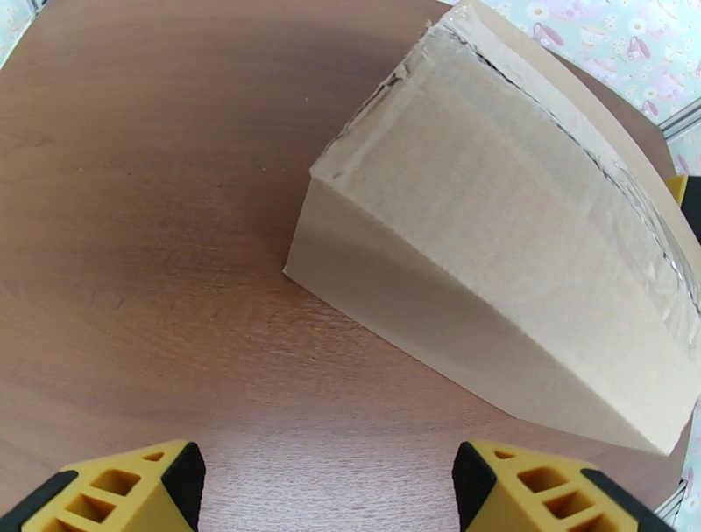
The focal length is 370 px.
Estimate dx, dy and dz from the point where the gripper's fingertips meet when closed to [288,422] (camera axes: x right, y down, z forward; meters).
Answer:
(-0.032, 0.050, 0.143)

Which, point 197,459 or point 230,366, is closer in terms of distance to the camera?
point 197,459

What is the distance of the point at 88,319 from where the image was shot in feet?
0.715

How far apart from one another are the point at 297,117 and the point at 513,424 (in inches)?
12.21

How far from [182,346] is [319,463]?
123 millimetres

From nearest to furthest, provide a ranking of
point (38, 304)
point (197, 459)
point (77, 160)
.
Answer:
1. point (197, 459)
2. point (38, 304)
3. point (77, 160)

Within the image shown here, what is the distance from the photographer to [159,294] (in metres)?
0.232

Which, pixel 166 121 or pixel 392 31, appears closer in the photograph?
pixel 166 121

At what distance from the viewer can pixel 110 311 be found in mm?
223

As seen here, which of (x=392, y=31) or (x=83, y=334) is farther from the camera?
(x=392, y=31)

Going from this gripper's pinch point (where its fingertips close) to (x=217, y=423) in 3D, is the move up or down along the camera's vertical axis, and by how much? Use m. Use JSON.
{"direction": "down", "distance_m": 0.050}

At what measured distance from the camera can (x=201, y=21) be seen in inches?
11.03

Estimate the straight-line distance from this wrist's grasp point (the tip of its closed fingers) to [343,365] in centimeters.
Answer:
15.8

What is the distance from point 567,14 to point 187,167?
551mm

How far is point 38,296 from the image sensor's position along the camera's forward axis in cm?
21.1

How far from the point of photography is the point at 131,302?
22.7cm

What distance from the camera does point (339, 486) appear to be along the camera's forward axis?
0.230 metres

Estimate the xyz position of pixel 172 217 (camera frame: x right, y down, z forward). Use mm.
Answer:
(-115, -41, 243)

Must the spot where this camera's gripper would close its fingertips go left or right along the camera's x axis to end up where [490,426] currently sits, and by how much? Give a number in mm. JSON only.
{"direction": "right", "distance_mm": 124}

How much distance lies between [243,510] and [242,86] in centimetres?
33.0

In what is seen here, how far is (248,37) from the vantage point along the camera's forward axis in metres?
0.285

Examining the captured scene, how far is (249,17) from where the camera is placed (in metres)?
0.290

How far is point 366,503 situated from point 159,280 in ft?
0.714

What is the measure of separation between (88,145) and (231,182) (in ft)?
0.450

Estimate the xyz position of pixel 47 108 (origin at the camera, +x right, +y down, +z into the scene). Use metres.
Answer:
(-0.271, -0.158, 0.236)

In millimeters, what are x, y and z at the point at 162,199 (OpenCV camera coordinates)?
(-124, -56, 244)

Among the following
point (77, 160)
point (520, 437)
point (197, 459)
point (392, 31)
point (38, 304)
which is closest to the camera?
point (197, 459)
